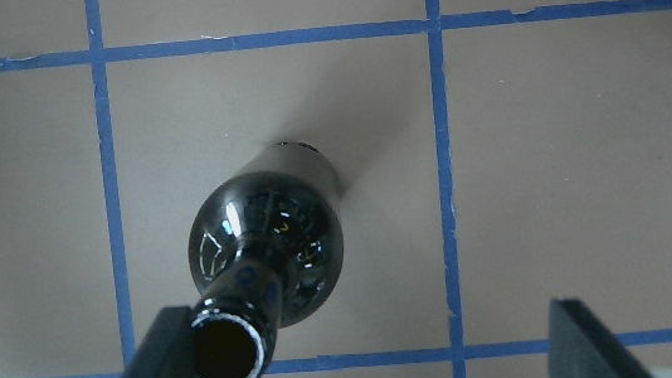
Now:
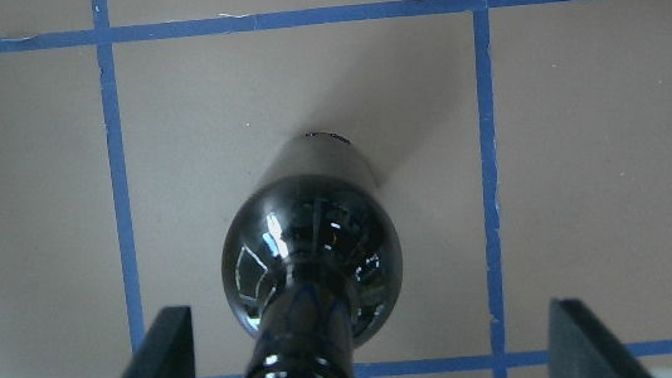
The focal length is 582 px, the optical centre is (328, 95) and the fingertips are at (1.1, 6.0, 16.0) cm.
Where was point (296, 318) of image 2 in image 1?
[237, 279]
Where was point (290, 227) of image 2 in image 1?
[243, 212]
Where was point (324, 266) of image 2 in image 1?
[270, 246]
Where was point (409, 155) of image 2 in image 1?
[372, 162]
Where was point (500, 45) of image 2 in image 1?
[452, 63]
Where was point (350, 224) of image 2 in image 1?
[298, 214]
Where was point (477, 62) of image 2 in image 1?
[432, 78]
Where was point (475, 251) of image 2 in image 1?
[433, 250]
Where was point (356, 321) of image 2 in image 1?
[296, 294]
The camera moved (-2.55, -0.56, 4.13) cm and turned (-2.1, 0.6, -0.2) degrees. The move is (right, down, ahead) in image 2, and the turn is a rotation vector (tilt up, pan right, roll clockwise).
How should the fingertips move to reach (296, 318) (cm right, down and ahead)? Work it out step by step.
Same point in image 1: (237, 279)
Lens distortion: small
With the camera's turn undone = (237, 279) rotated by (2.1, -0.6, 0.2) degrees = (231, 256)
Parallax in x = 231 - 296 = -65 px
Pixels from centre = 231 - 328 = -97 px
Depth = (focal length × move right - pixels from centre × move ahead) / parallax = (582 × (-2.55) - (-97) × 4.13) / (-65) = (-1484.1 - (-400.61)) / (-65) = -1083.49 / (-65) = 16.7 cm
Right of the camera = (x - centre x) × depth / focal length = (296 - 328) × 16.7 / 582 = -0.9 cm
Down from the camera = (y - centre y) × depth / focal length = (318 - 95) × 16.7 / 582 = 6.4 cm
From the fingertips = (right, down, depth) - fingertips = (-0.9, 6.4, 16.7) - (1.1, 6.0, 16.0) = (-2.0, 0.4, 0.7) cm
If I closed now, would that point be between the fingertips? maybe
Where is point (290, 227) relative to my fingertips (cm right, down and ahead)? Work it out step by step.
Same point in image 1: (243, 212)
Lens distortion: small
With the camera's turn undone = (243, 212) rotated by (2.1, -0.6, 0.2) degrees = (237, 190)
Parallax in x = 237 - 290 = -53 px
Pixels from centre = 237 - 328 = -91 px
Depth = (focal length × move right - pixels from centre × move ahead) / parallax = (582 × (-2.55) - (-91) × 4.13) / (-53) = (-1484.1 - (-375.83)) / (-53) = -1108.27 / (-53) = 20.9 cm
Right of the camera = (x - centre x) × depth / focal length = (290 - 328) × 20.9 / 582 = -1.4 cm
Down from the camera = (y - centre y) × depth / focal length = (227 - 95) × 20.9 / 582 = 4.7 cm
From the fingertips = (right, down, depth) - fingertips = (-1.4, 4.7, 20.9) - (1.1, 6.0, 16.0) = (-2.5, -1.3, 4.9) cm
If I closed now, would that point be between the fingertips? no
